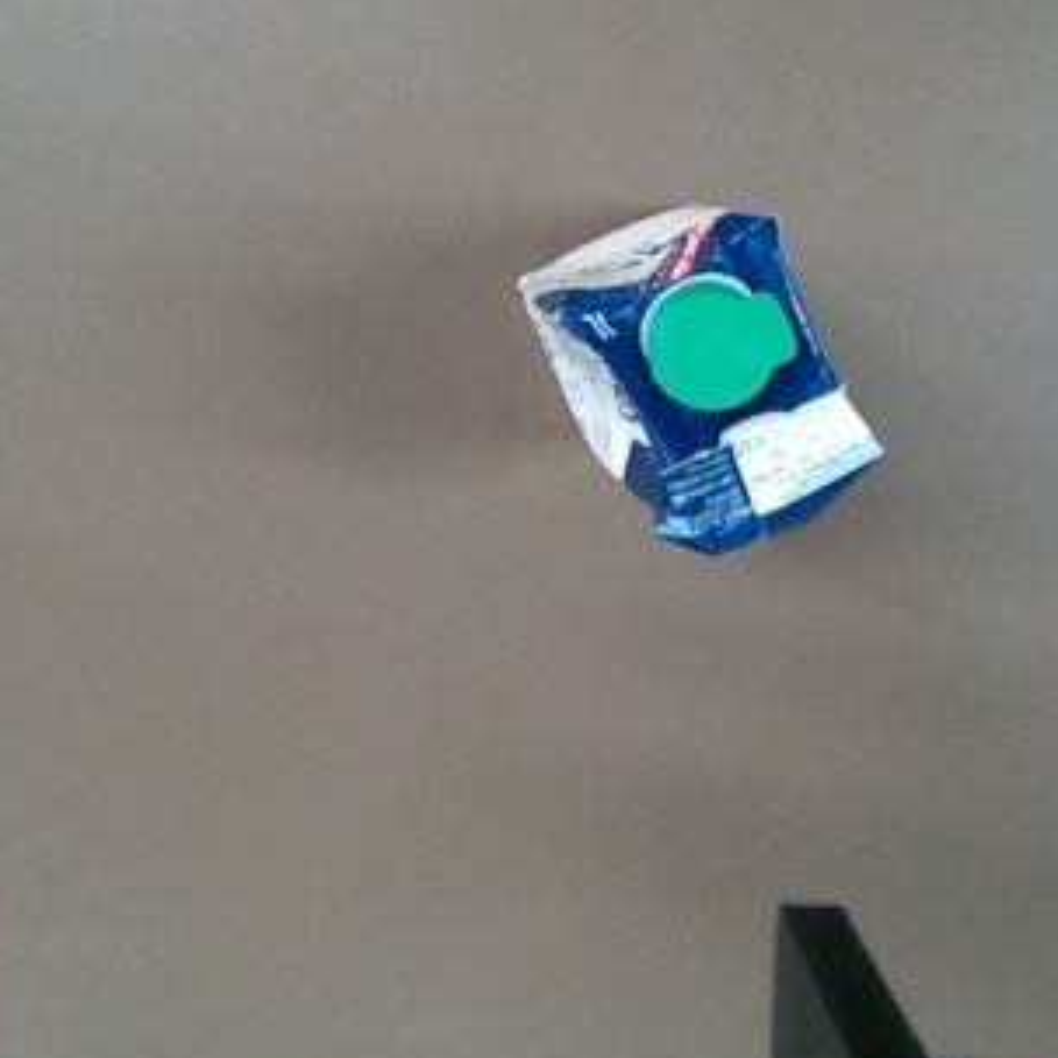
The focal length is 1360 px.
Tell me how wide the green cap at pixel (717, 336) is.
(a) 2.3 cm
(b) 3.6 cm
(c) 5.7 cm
(b)
